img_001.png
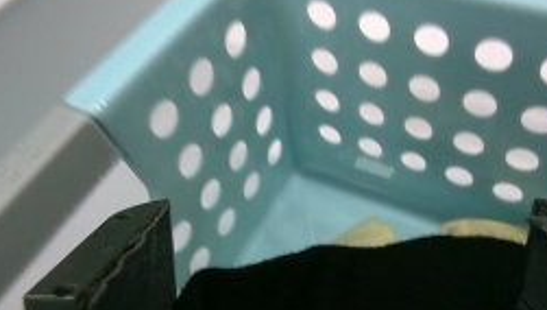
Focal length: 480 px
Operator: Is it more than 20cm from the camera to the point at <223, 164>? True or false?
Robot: false
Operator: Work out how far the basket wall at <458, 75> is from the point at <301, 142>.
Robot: 6.5cm
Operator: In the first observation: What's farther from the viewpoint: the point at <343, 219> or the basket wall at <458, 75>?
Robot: the point at <343, 219>
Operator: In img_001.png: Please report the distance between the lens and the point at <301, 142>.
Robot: 17.0cm
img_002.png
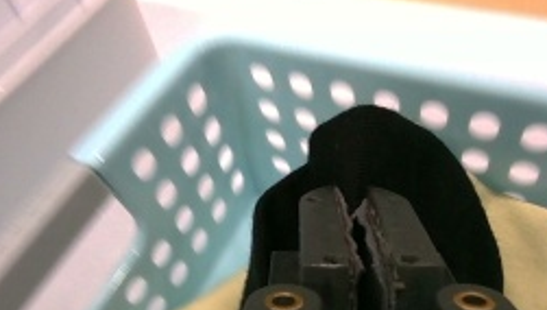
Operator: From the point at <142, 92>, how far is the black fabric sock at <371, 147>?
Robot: 7.4cm
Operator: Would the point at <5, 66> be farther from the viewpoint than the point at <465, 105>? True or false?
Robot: true
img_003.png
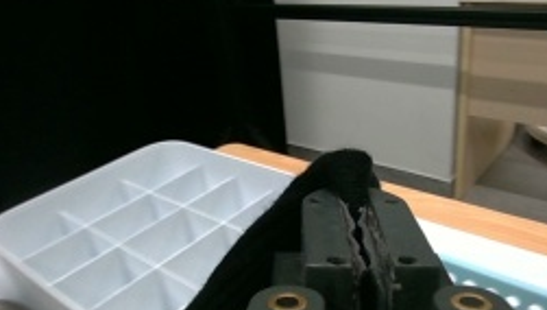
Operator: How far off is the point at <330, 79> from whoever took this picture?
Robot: 179.6cm
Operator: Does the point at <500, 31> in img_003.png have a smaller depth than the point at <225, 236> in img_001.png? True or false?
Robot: false
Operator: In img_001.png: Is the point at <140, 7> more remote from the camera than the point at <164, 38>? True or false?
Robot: true
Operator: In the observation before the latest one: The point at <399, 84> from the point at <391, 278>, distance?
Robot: 7.7cm
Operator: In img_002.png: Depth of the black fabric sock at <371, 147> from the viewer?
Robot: 12.6cm
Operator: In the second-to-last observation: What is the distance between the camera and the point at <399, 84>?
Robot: 13.9cm
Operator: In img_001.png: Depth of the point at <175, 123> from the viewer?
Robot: 11.9cm
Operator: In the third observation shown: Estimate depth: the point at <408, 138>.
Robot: 167.4cm
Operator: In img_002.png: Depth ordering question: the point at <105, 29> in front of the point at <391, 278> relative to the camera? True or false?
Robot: false
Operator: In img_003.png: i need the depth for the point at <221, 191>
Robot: 53.9cm
